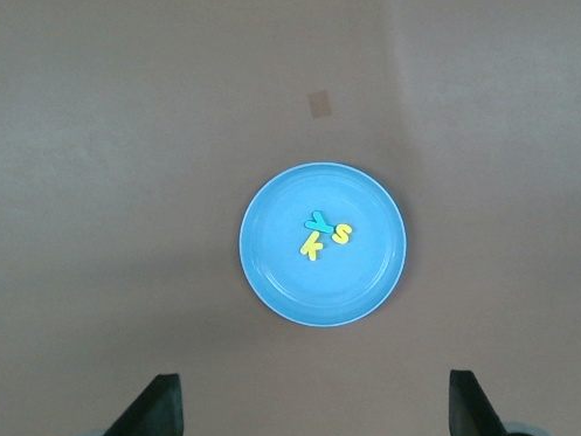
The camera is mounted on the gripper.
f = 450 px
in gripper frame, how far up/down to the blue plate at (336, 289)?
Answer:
down by 7.1 cm
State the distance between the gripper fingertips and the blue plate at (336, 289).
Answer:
~39.7 cm
